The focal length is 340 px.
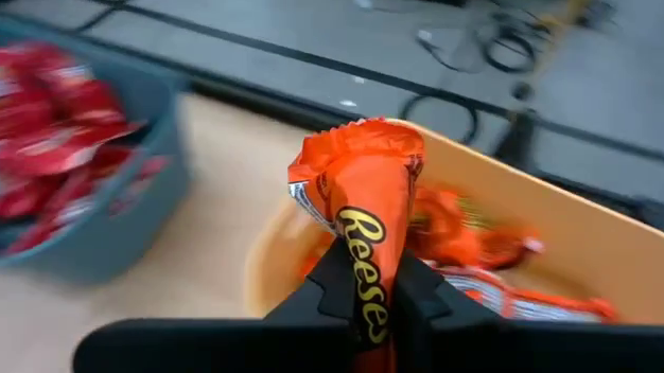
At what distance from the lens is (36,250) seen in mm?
157

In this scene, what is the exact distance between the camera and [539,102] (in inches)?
64.60

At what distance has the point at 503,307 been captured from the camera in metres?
0.191

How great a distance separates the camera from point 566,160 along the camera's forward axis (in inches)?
56.82

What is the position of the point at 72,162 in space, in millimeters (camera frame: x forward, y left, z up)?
(214, 163, 15)

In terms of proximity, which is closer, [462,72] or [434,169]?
[434,169]

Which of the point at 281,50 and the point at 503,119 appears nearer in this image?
the point at 503,119

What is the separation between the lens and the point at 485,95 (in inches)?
64.90

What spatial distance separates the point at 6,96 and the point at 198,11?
2.004 m

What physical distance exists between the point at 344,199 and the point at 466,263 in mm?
121

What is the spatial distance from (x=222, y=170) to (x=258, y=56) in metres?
1.611

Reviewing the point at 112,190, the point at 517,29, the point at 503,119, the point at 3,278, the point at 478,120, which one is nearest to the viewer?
the point at 112,190

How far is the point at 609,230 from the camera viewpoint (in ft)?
0.614

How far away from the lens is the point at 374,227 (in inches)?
3.24

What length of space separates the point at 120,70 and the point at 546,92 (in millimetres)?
1925

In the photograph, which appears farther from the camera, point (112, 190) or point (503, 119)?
point (503, 119)

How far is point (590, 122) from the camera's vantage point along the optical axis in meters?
1.577

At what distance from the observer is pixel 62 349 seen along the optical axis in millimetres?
206

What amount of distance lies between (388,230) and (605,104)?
2.091m

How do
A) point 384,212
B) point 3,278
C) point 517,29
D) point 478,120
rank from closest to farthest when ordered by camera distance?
1. point 384,212
2. point 3,278
3. point 478,120
4. point 517,29

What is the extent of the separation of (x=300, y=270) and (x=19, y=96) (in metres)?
0.244

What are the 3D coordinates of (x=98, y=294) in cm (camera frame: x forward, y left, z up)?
(22.5, 15.5, -7.1)

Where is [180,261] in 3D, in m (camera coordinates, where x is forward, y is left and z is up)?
(0.240, 0.106, -0.053)
